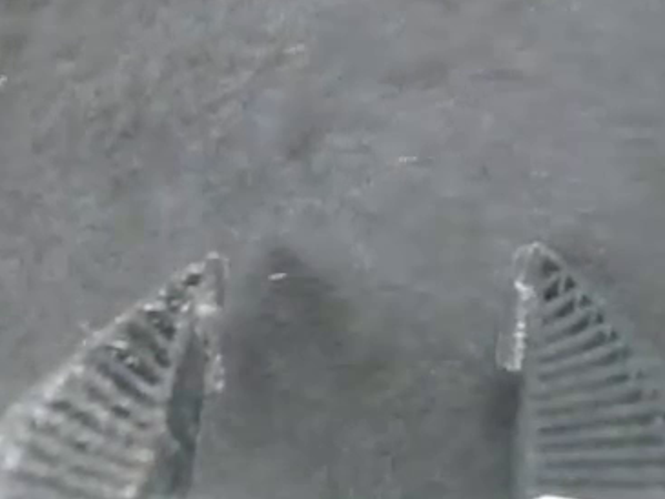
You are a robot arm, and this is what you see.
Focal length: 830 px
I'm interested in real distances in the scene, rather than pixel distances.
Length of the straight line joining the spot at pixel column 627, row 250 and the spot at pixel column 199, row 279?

Approx. 0.070 m

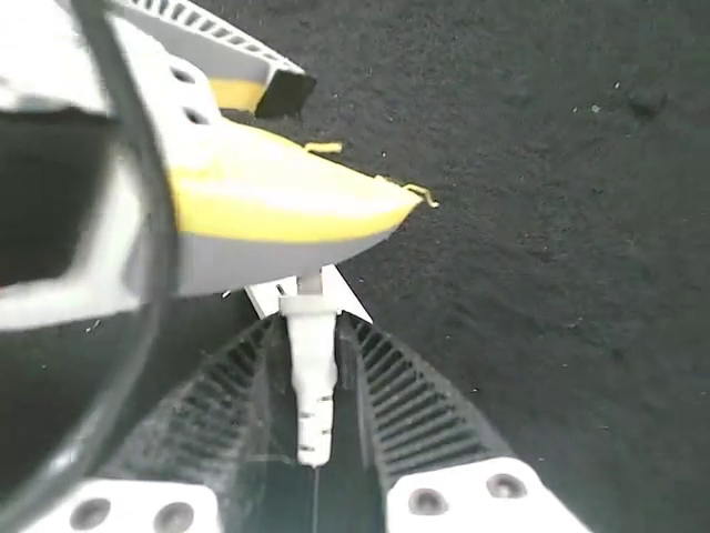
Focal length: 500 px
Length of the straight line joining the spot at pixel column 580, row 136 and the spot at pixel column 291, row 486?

Approx. 0.189 m

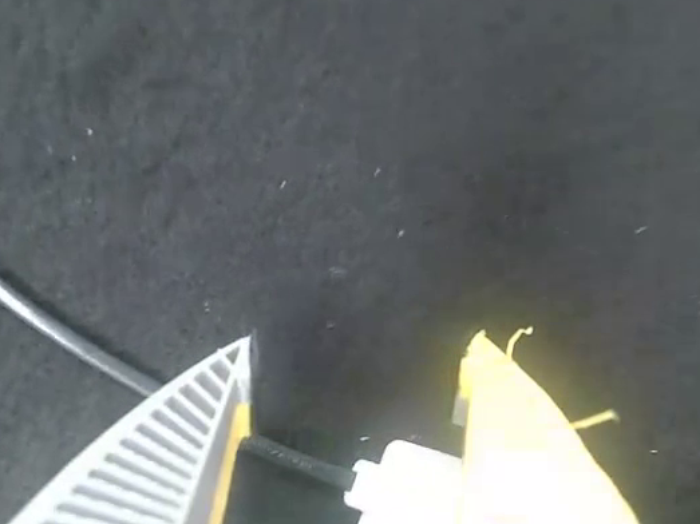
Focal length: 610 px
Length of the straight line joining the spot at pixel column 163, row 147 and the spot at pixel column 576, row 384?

Approx. 0.138 m

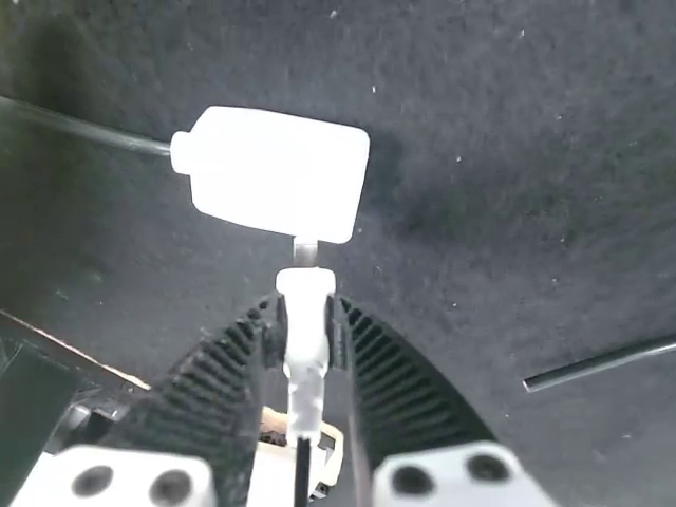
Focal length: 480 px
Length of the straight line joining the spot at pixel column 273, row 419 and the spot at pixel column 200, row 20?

Approx. 0.194 m

